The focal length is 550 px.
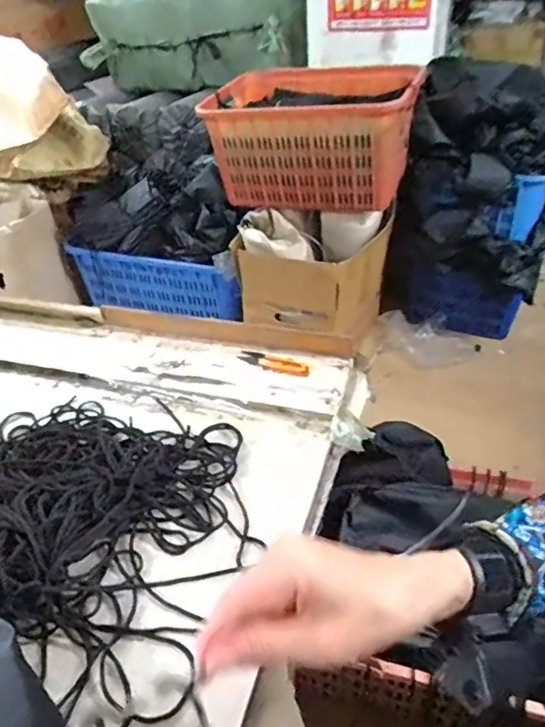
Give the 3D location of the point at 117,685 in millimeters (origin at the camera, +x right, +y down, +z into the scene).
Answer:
(-121, 250, 431)

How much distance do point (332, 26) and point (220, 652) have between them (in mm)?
1885

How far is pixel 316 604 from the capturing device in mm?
275

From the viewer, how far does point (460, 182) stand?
1.56 m

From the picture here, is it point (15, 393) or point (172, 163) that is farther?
point (172, 163)

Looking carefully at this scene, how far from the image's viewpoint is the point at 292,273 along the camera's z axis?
4.990ft

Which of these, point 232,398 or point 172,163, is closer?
point 232,398

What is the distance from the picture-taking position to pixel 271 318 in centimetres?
165.5

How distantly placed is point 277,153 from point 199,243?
39.4 cm

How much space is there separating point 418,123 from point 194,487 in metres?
1.34

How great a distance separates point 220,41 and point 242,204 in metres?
0.62

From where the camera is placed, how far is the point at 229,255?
157.0cm

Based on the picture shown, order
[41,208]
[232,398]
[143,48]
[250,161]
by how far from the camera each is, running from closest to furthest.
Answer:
[232,398], [250,161], [41,208], [143,48]

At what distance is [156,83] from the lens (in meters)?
2.06

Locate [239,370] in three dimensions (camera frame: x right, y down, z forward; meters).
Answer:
(-0.043, 0.009, 0.712)

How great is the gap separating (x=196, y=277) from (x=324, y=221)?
42.6cm

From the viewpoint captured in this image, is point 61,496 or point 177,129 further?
point 177,129

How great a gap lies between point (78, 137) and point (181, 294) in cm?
64.6

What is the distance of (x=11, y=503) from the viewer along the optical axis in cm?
53.0

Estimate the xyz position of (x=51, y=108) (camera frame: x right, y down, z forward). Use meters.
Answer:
(-0.690, -0.795, 1.729)

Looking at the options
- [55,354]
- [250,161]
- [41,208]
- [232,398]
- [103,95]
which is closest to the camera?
[232,398]

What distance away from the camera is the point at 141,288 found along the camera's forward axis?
72.14 inches

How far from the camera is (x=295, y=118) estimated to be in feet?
4.70
